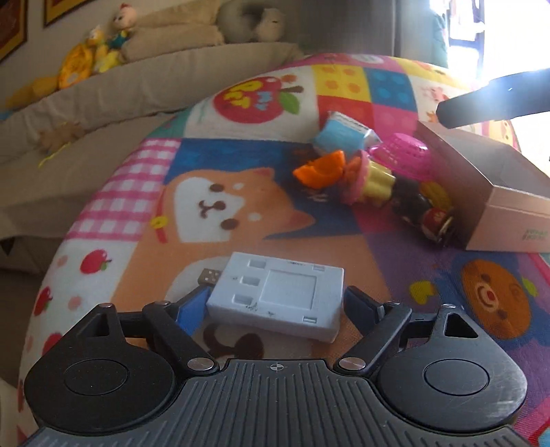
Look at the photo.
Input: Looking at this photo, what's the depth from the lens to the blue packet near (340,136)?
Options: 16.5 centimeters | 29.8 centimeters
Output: 29.8 centimeters
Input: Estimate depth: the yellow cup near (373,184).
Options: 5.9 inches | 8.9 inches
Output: 8.9 inches
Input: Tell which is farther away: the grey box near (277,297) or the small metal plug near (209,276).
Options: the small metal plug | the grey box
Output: the small metal plug
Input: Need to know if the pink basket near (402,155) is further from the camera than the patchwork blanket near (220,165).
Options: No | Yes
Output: No
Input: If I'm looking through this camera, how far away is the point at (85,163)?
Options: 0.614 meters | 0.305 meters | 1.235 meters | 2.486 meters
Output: 0.614 meters
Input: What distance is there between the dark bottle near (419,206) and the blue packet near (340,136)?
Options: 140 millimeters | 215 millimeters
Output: 140 millimeters
